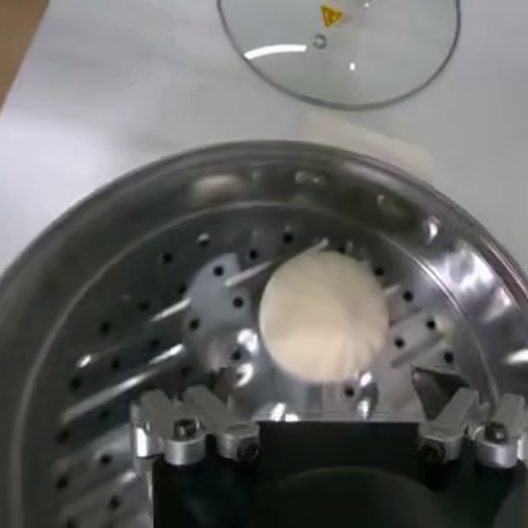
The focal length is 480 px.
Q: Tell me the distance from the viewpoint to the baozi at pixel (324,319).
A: 25.0 cm.
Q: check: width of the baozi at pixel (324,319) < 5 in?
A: Yes.
